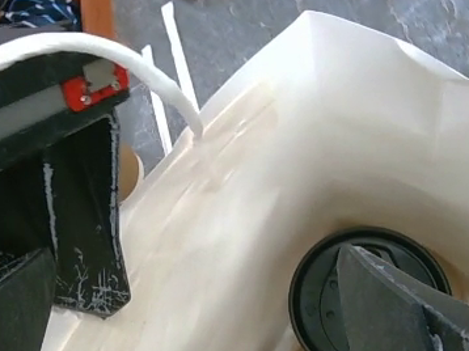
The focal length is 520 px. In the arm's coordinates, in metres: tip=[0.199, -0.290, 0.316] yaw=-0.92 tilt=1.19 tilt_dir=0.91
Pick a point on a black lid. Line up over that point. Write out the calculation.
Black lid: pixel (313, 296)
Spot straight below the gripper: (405, 296)
Error right in the image ≈ -0.024 m
Error up in the image ≈ -0.005 m
Image right, in the arm's axes = (cos(yaw), sin(yaw)) = (cos(-0.92), sin(-0.92)) = (0.606, -0.796)
Image up, in the arm's axes = (-sin(yaw), cos(yaw)) = (0.796, 0.606)
Move = error right × image right + error up × image up = -0.024 × (0.606, -0.796) + (-0.005) × (0.796, 0.606) = (-0.019, 0.016) m
Goal = tip + move = (0.199, -0.290) + (-0.019, 0.016) = (0.180, -0.274) m
Distance to move = √((-0.019)² + 0.016²) = 0.025 m
Lined up before the move (within 0.02 m)? 0.025 ≥ 0.02, so no
